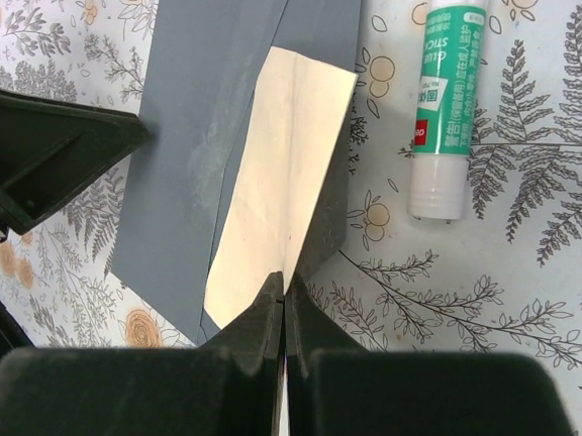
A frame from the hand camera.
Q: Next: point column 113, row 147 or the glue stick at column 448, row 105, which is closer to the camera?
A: the glue stick at column 448, row 105
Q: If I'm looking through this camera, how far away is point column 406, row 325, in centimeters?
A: around 16.7 centimeters
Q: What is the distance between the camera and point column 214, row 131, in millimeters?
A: around 217 millimeters
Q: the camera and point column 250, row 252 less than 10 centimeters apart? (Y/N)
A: N
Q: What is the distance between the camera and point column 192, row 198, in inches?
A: around 9.1 inches
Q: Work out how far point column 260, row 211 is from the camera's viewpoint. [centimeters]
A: around 17.5 centimeters
